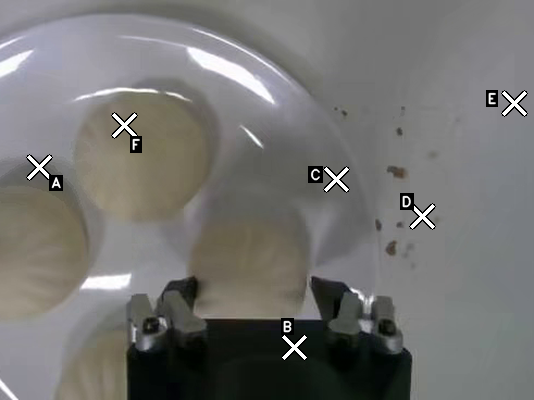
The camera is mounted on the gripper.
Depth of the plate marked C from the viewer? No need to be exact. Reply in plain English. It's roughly 0.24m from the lens.
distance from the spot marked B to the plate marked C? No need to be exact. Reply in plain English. Roughly 0.12m in a straight line.
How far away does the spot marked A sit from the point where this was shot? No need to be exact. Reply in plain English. 0.22m.
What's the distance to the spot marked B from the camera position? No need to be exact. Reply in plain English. Somewhere near 0.15m.
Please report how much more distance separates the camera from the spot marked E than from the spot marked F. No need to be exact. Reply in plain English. My estimate is 0.07m.
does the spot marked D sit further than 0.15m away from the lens Yes
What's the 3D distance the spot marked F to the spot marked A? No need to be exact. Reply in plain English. 0.07m or so.
